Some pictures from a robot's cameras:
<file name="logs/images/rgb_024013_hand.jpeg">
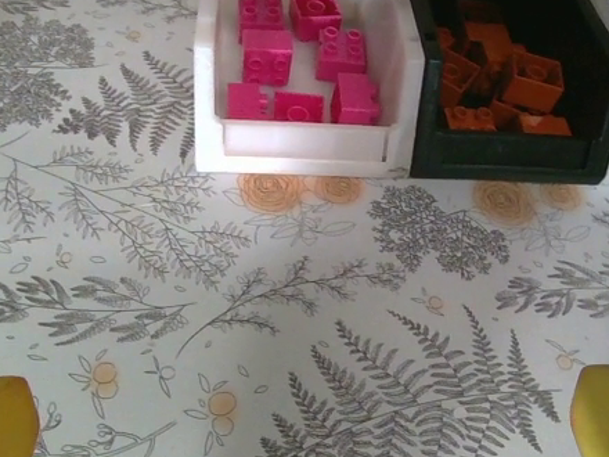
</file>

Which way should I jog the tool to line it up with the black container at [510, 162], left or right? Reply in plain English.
I'm going with right.
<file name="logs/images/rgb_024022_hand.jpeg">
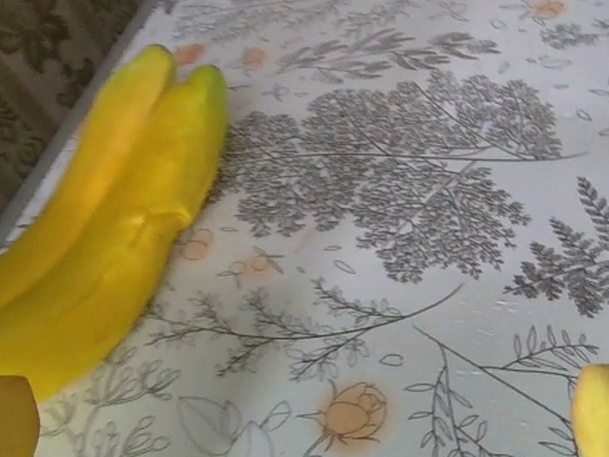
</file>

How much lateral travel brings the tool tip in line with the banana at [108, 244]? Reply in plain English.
For the banana at [108, 244]: 7 cm left.
